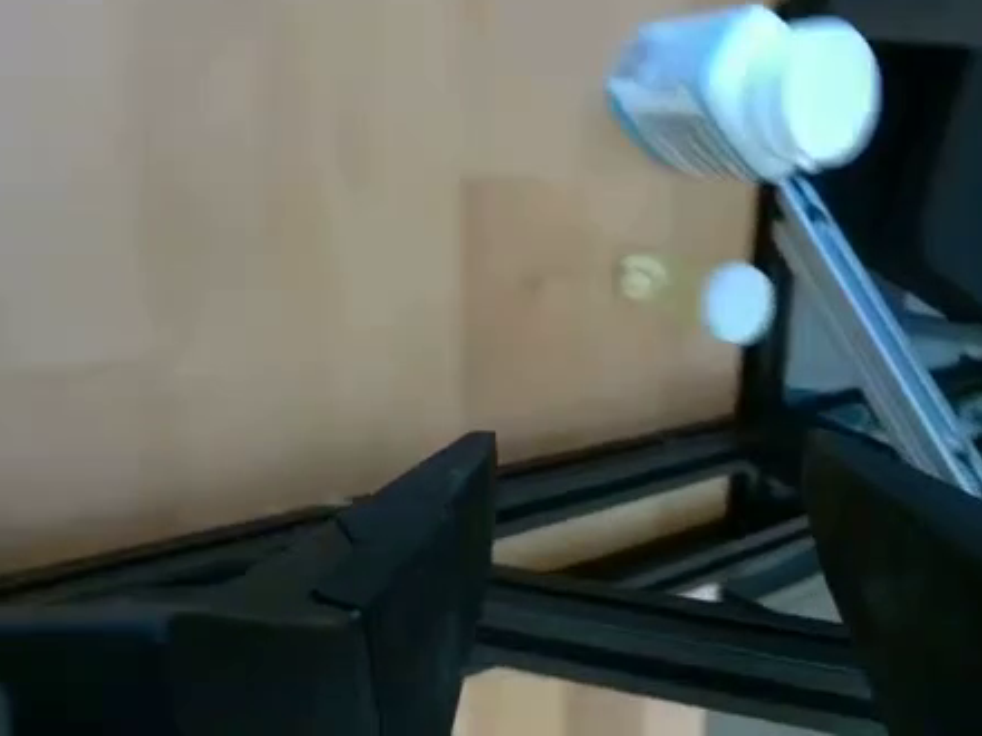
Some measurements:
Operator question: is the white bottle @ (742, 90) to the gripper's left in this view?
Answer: no
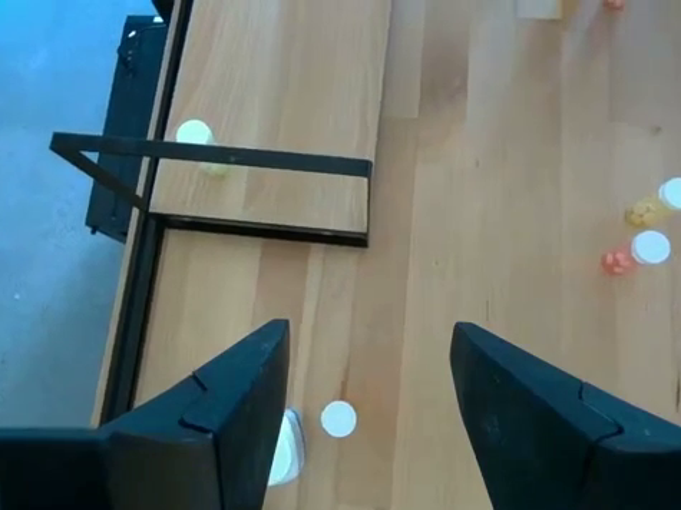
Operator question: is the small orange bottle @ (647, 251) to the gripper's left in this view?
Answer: no
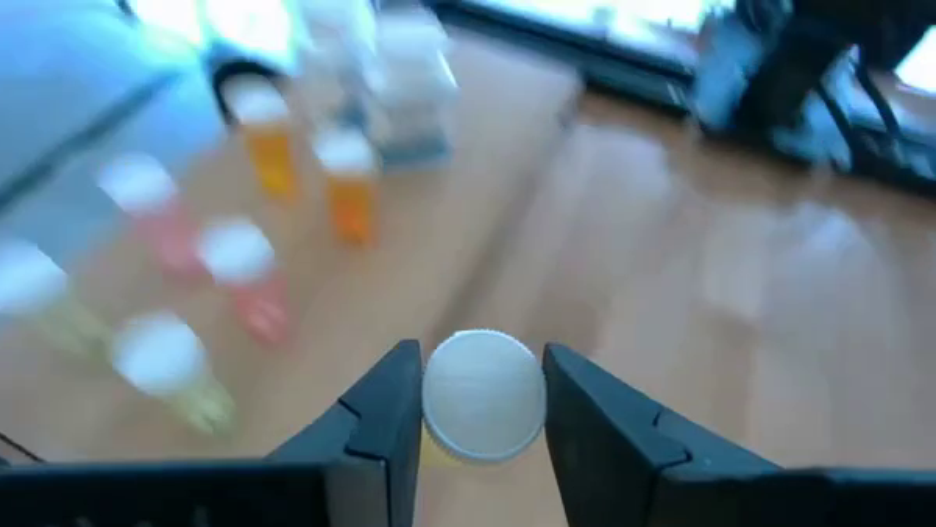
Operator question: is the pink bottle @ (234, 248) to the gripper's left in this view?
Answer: yes
